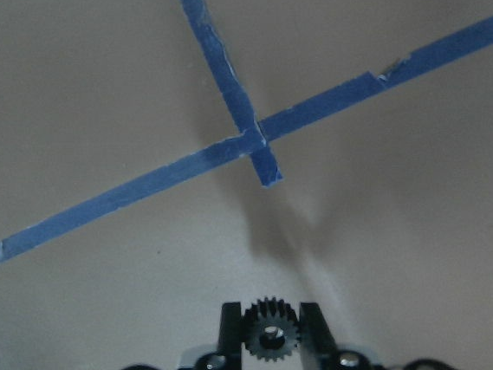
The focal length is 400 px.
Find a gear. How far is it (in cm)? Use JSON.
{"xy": [270, 325], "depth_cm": 14.5}
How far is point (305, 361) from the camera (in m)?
0.146
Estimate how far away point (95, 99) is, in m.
0.178
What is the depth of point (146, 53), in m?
0.172
